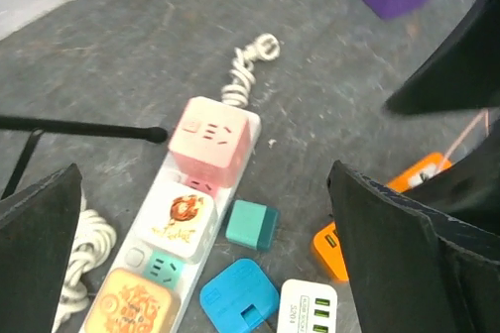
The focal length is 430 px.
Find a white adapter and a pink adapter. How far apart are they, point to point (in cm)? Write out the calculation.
White adapter: pixel (306, 331), depth: about 36.5 cm
Pink adapter: pixel (209, 146), depth: about 38.9 cm
Gap across the image: about 17.8 cm
Depth gap = 38.9 - 36.5 = 2.4 cm
Straight-line distance = sqrt(gap across the image^2 + depth gap^2) = sqrt(17.8^2 + 2.4^2) = 18.0 cm
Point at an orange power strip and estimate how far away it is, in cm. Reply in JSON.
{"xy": [326, 250], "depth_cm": 39.3}
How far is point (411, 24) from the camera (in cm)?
53.2
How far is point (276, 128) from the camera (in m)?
0.488
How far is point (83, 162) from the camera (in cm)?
49.6
